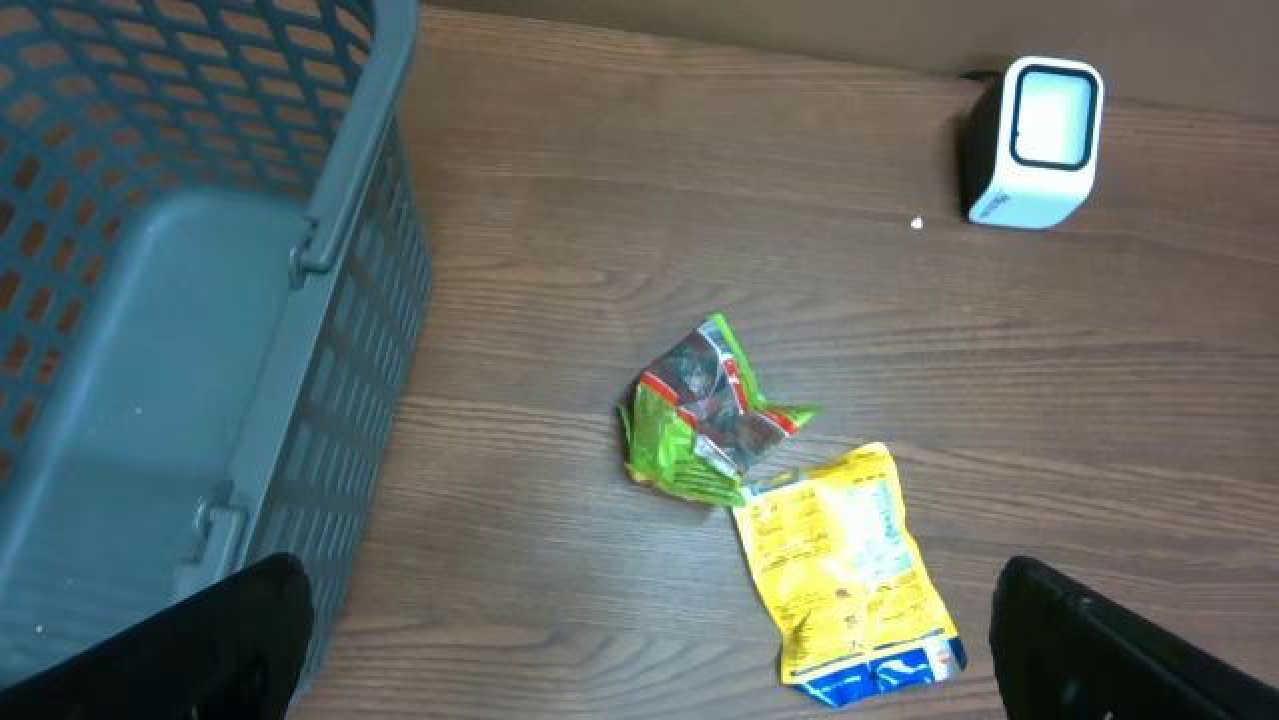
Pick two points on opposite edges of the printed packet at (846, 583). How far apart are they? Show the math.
Actual size ≈ 12.5 cm
Endpoints: (770, 610), (921, 557)
Size in the image = sqrt((921 - 770)^2 + (610 - 557)^2) = 160 px
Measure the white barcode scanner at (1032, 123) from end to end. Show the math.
Actual size ≈ 14.0 cm
Endpoints: (1022, 226), (1040, 57)
Size in the image = sqrt((1040 - 1022)^2 + (226 - 57)^2) = 170 px
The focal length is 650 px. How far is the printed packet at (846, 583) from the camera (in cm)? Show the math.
Distance from the camera = focal length * actual size / size in the image = 650 * 12.5 / 160 = 50.8 cm
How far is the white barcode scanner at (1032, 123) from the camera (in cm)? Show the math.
Distance from the camera = focal length * actual size / size in the image = 650 * 14.0 / 170 = 53.5 cm
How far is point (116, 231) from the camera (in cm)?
47.8
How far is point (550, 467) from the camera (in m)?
0.50
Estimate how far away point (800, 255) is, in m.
0.57
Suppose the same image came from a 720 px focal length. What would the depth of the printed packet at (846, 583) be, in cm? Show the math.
Distance from the camera = focal length * actual size / size in the image = 720 * 12.5 / 160 = 56.2 cm
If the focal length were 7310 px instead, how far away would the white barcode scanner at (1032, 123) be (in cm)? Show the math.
Distance from the camera = focal length * actual size / size in the image = 7310 * 14.0 / 170 = 602.0 cm
